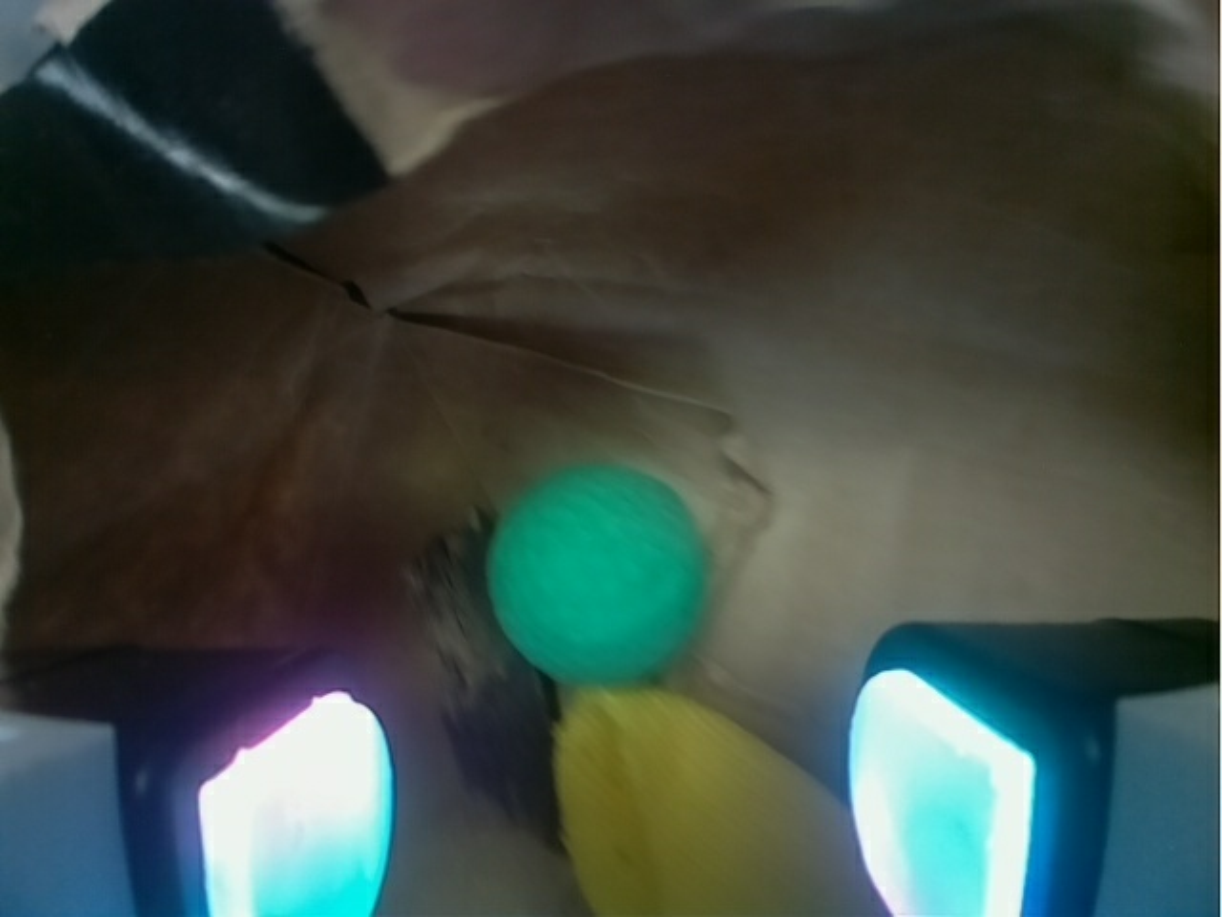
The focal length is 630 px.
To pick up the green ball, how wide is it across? about 3.8 centimeters
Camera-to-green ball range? about 10.5 centimeters
